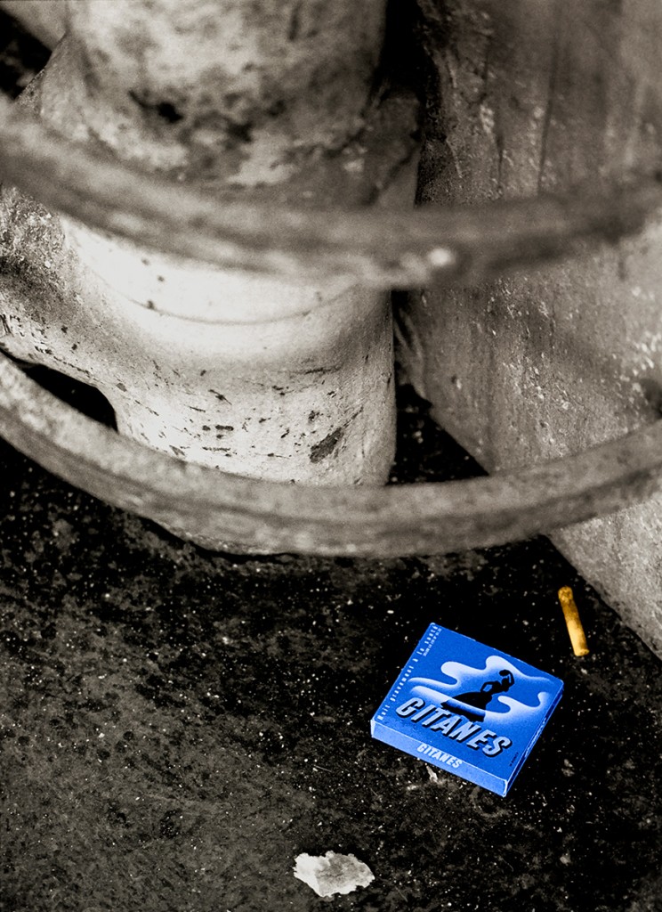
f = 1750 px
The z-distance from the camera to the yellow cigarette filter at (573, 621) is 96.5 cm.
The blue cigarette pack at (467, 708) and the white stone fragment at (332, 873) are 11.2 cm apart.
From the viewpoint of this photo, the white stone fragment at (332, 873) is 88.7 cm away.
